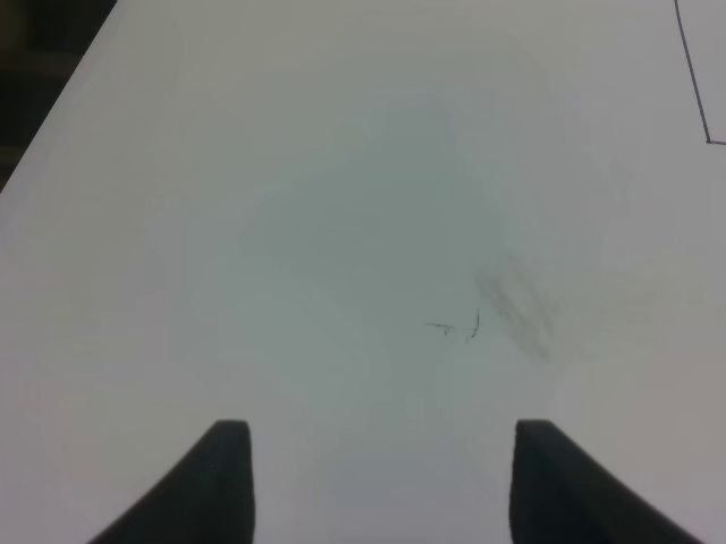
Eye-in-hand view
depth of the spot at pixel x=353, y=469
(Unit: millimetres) 347 millimetres
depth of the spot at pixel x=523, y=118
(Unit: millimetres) 484 millimetres
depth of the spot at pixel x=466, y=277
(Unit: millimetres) 412 millimetres
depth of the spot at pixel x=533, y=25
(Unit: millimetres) 538 millimetres
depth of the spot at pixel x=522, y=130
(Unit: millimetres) 478 millimetres
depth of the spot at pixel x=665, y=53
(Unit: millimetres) 527 millimetres
